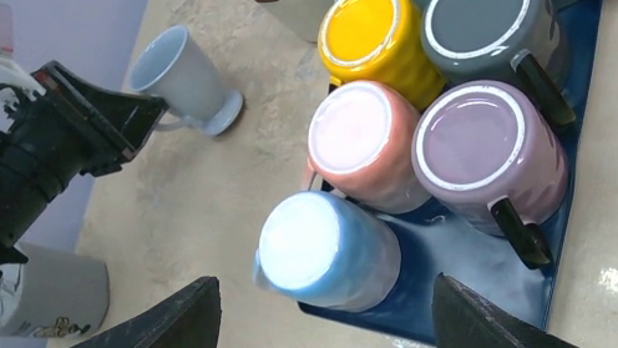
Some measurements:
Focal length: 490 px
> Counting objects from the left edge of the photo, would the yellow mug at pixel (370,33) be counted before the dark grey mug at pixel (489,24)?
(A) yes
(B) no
A
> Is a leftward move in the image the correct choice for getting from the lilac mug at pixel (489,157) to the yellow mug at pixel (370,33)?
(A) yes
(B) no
A
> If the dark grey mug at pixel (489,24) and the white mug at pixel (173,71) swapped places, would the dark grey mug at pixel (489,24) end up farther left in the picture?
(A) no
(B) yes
B
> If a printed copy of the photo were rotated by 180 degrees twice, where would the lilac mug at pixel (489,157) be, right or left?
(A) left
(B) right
B
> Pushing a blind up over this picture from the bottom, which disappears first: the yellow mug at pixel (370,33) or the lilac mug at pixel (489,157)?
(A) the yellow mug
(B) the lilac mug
B
